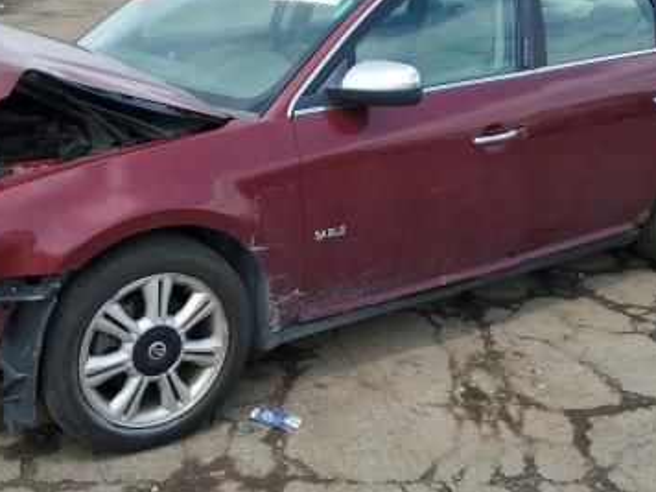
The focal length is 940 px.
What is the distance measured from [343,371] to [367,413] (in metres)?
0.33

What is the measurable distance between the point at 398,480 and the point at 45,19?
14014 millimetres

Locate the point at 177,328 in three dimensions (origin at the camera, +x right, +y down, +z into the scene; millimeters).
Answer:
(-494, 272, 3069)

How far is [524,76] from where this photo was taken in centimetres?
379

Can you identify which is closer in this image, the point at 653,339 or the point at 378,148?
the point at 378,148

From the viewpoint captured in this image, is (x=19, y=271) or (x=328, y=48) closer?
(x=19, y=271)

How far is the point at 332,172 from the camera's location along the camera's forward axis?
326 cm

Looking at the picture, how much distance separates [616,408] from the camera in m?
3.55

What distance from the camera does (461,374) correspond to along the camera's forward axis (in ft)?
12.3

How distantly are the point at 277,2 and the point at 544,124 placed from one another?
1.17 m

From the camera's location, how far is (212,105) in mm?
3258

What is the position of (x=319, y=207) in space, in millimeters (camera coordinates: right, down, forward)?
(-30, -134, 3260)

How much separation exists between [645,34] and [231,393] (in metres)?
2.48

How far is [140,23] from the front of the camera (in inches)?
158

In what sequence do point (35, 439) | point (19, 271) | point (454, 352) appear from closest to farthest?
point (19, 271) < point (35, 439) < point (454, 352)

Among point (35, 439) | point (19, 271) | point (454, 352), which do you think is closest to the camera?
point (19, 271)

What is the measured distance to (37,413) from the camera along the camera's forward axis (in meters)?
3.19

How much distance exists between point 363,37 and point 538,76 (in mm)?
836

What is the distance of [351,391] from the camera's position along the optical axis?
3.60m

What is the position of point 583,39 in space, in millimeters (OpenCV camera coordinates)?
(1081, -878, 4059)

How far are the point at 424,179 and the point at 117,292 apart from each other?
4.07 ft

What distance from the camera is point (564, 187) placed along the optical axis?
13.1 ft

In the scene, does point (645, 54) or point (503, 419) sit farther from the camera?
point (645, 54)
